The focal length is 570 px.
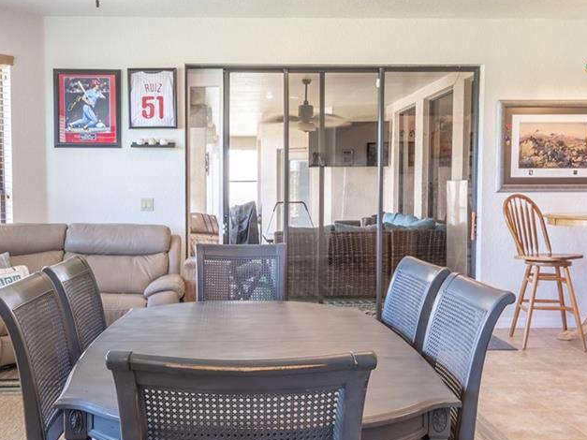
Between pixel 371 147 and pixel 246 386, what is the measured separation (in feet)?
14.9

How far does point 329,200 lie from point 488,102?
1.63 metres

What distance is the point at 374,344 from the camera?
1.93m

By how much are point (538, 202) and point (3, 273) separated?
461cm

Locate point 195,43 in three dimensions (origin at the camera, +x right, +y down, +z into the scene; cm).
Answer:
(-91, -156, 488)

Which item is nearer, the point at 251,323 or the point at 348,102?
the point at 251,323

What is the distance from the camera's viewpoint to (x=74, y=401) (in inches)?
49.5

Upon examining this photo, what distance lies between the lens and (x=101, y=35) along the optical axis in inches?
186

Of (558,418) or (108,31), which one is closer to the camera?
(558,418)

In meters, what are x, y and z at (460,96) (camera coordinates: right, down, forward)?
(1.43, -1.13, 5.42)

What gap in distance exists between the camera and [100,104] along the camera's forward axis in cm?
474

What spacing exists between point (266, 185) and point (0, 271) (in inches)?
95.0

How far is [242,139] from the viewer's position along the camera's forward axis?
5116mm

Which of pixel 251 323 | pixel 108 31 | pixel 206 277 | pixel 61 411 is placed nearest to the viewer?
pixel 61 411

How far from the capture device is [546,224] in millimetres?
5291

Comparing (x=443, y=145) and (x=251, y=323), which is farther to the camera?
(x=443, y=145)

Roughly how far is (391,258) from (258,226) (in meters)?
1.25

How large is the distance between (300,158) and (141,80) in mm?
1577

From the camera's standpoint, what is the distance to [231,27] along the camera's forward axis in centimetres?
492

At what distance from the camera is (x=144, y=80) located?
4.77 meters

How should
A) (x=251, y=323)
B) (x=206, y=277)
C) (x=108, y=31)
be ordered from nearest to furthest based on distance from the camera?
(x=251, y=323) → (x=206, y=277) → (x=108, y=31)

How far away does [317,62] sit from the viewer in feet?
16.7

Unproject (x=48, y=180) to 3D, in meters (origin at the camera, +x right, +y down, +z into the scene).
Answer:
(-2.21, -0.36, 4.73)
